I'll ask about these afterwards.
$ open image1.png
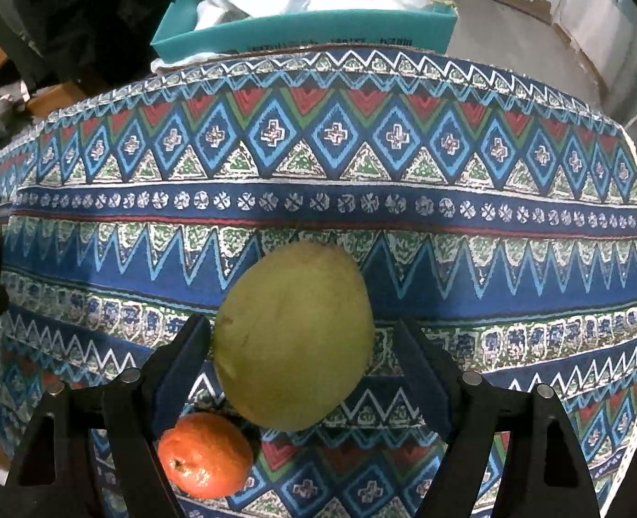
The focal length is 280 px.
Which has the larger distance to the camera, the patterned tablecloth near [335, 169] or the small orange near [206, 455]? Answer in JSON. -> {"result": "patterned tablecloth"}
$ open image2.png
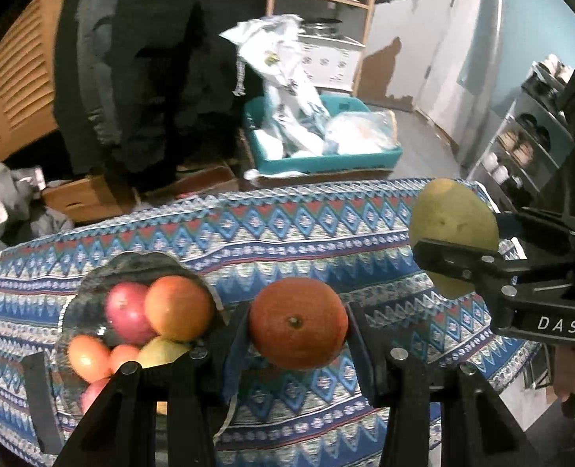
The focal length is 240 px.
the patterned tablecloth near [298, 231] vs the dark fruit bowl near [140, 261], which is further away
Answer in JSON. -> {"result": "patterned tablecloth"}
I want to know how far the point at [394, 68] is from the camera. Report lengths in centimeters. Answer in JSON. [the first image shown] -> {"result_cm": 14.5}
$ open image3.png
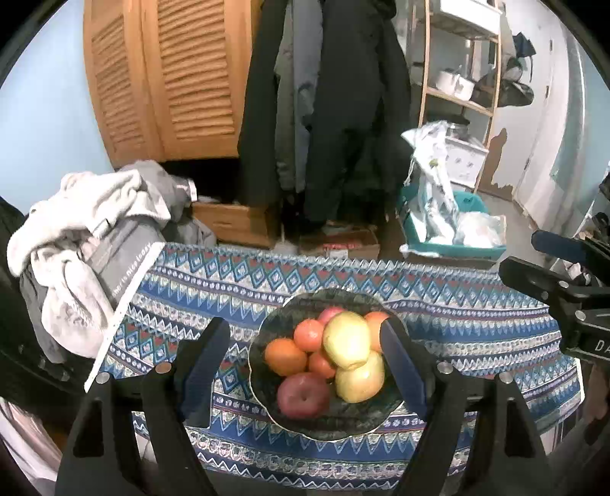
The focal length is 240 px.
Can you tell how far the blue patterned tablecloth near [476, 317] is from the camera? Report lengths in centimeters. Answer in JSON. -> {"result_cm": 38.0}
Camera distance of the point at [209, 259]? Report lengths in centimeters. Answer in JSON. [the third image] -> {"result_cm": 46.4}
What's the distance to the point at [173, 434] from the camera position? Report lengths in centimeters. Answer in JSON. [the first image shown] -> {"result_cm": 10.1}
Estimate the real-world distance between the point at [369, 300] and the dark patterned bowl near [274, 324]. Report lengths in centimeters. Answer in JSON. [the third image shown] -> {"result_cm": 15.9}
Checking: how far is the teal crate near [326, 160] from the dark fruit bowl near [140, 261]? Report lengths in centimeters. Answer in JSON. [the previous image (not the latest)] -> {"result_cm": 38.2}
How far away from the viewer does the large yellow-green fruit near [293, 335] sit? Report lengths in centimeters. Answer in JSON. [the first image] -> {"result_cm": 9.4}
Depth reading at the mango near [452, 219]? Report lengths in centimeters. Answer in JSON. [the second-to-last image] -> {"result_cm": 11.6}
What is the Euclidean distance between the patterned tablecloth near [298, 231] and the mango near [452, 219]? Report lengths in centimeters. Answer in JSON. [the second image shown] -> {"result_cm": 22.4}
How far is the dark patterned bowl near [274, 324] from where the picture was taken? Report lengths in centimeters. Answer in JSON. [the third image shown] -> {"result_cm": 36.3}
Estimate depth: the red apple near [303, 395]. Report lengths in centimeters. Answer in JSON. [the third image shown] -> {"result_cm": 26.2}
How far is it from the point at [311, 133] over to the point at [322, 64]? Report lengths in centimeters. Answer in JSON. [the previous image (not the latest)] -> {"result_cm": 26.6}
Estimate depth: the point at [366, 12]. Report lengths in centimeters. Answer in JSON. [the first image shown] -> {"result_cm": 19.9}
